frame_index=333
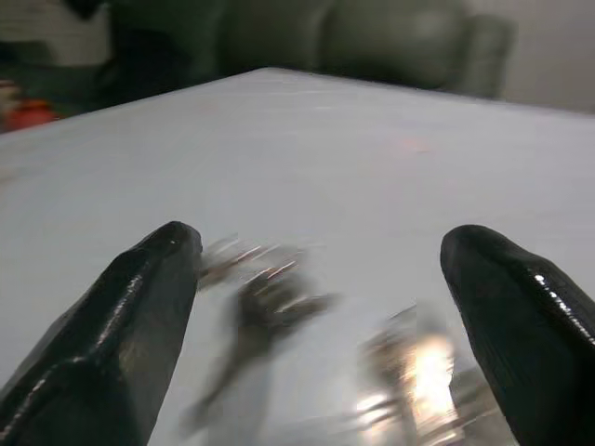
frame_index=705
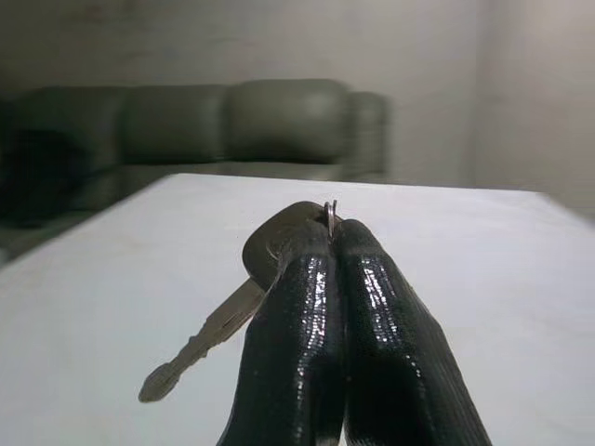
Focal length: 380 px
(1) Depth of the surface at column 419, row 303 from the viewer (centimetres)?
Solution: 6.8
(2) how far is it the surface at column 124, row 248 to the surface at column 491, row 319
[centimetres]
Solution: 41.0
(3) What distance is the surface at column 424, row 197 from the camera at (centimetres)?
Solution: 82.0
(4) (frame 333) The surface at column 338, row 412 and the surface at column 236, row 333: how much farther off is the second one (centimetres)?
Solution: 2.9
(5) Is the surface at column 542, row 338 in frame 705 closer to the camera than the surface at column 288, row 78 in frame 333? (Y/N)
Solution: Y.
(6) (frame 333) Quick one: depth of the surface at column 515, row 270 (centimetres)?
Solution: 7.2
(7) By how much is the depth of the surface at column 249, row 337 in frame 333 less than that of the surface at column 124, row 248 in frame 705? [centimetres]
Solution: 30.9
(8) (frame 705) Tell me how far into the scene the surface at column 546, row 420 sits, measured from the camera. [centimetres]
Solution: 22.6
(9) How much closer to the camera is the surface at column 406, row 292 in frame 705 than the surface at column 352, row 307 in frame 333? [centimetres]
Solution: 10.5
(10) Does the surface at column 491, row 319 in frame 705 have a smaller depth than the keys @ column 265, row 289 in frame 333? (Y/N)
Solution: N.
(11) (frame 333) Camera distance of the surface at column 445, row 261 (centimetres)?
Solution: 10.3
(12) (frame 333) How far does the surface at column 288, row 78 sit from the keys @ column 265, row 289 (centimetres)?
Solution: 67.4
